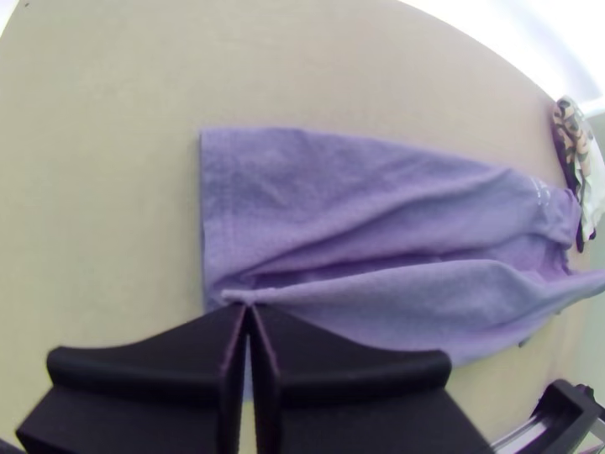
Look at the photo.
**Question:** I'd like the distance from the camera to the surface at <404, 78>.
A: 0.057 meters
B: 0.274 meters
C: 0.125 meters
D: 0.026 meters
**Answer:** B

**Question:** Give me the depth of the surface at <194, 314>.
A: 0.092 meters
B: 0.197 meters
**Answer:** B

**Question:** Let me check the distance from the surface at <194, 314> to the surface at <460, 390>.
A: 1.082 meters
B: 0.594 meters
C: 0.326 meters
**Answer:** C

